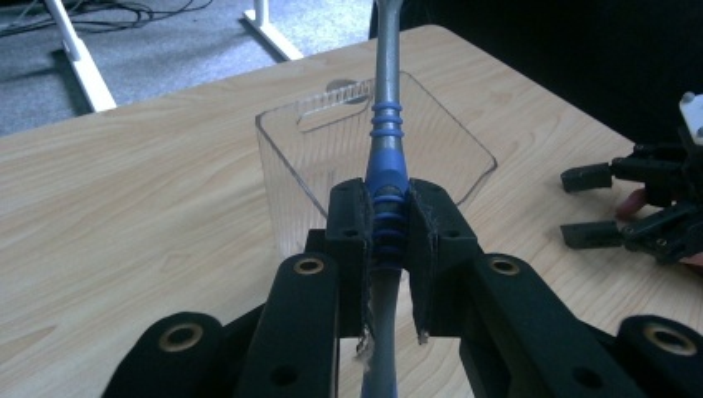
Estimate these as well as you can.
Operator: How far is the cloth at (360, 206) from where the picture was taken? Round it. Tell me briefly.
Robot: The camera can't see the cloth from here.
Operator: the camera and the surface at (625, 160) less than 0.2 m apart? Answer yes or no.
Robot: No
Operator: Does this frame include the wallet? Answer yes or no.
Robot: No
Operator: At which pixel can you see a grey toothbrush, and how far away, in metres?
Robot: (385, 131), 0.11 m
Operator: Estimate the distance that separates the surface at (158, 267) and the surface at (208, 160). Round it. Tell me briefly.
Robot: About 0.11 m apart.
